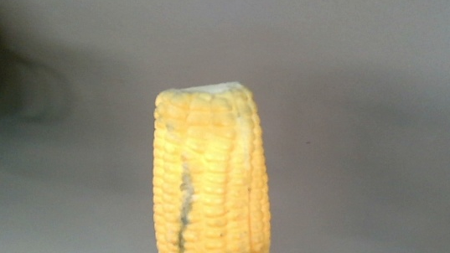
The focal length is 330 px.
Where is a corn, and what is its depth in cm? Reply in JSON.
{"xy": [211, 209], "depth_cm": 11.0}
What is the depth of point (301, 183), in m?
0.383
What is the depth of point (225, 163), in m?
0.108
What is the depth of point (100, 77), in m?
0.335
